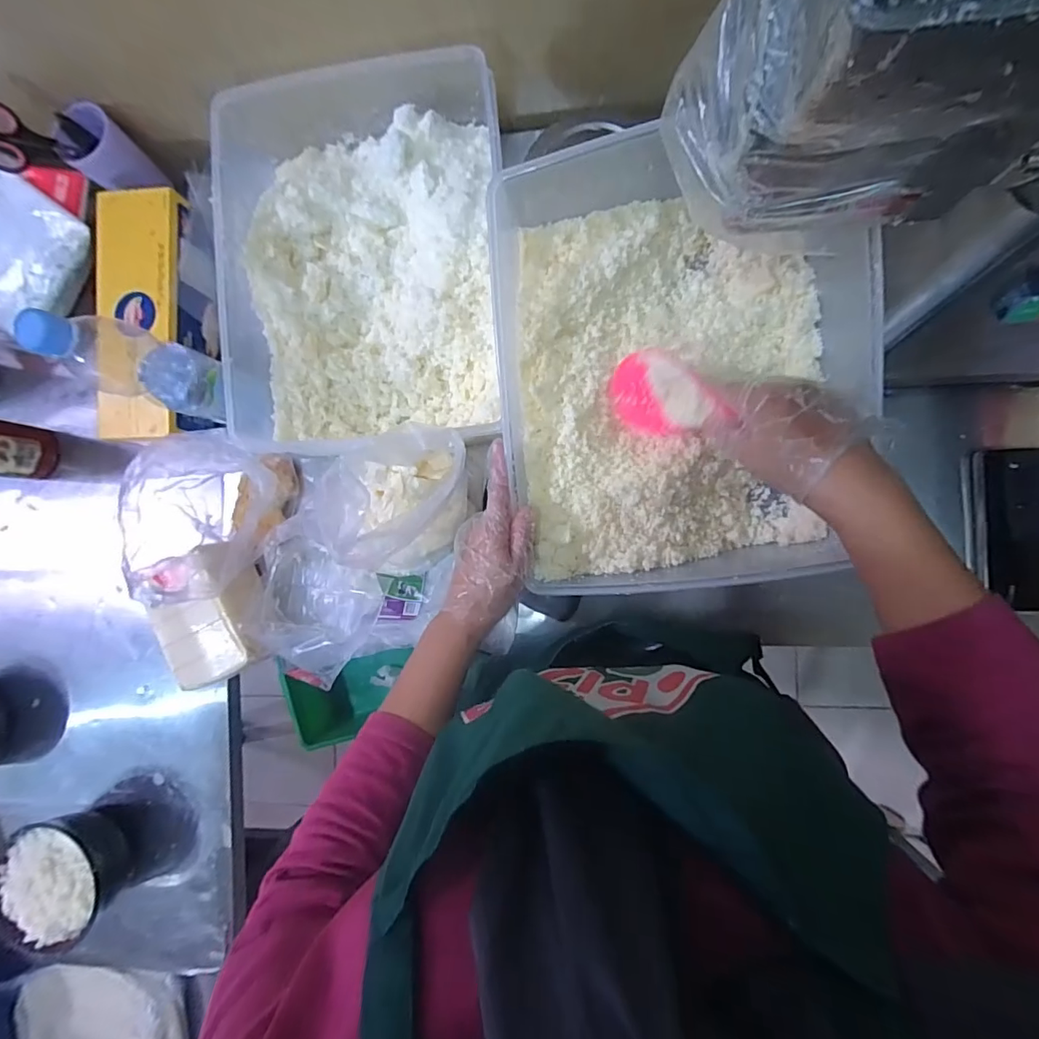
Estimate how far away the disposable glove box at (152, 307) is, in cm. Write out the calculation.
Edge pixels: (141, 188), (137, 440)
Real span: about 29.0 cm
Span in pixels = sqrt((141 - 137)^2 + (440 - 188)^2) = 252 px
Focal length: about 500 px
Distance from the camera = focal length * real span / span in pixels = 500 * 29.0 / 252 = 57.5 cm
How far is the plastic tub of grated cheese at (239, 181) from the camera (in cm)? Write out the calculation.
Edge pixels: (273, 79), (273, 446)
Real span: about 39.1 cm
Span in pixels = 446 - 79 = 367 px
Distance from the camera = focal length * real span / span in pixels = 500 * 39.1 / 367 = 53.3 cm
